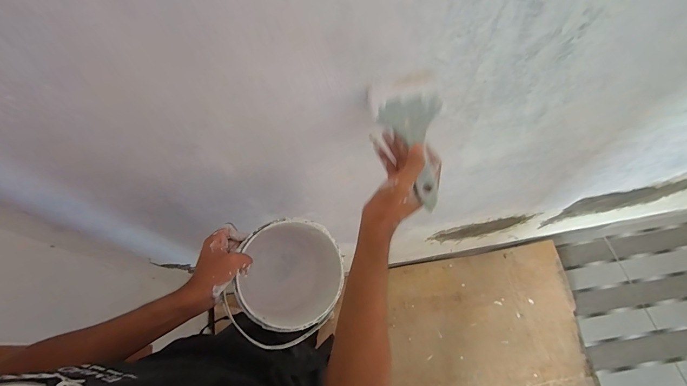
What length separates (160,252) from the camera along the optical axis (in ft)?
2.951

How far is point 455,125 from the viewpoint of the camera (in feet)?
1.789

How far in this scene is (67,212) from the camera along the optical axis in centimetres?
59.5

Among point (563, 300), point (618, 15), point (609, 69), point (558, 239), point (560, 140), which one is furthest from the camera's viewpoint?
point (558, 239)

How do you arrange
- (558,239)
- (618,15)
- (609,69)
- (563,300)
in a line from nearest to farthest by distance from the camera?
(618,15), (609,69), (563,300), (558,239)

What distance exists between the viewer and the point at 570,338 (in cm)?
134.8

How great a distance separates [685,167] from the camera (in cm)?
96.9

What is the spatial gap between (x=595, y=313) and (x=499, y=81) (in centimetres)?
149.0

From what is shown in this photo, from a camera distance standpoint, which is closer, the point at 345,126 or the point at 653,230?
the point at 345,126

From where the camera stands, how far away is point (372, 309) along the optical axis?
1.214 feet

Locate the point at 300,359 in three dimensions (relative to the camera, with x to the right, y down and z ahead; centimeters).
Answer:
(-7.2, 28.0, 52.2)

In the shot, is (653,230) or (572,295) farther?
(653,230)

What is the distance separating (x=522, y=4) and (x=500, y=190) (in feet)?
1.989

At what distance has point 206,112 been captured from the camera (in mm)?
435

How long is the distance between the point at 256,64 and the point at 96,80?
0.190m

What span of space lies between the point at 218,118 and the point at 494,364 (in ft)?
4.933

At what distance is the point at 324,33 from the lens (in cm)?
35.3

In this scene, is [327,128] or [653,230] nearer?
[327,128]

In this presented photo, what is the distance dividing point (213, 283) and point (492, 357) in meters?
1.378

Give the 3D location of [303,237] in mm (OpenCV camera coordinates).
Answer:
(-92, 103, 719)

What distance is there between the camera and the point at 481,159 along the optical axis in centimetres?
68.9

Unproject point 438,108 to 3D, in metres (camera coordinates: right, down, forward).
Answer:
(0.128, -0.113, 0.419)

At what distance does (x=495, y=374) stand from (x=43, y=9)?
1704 millimetres
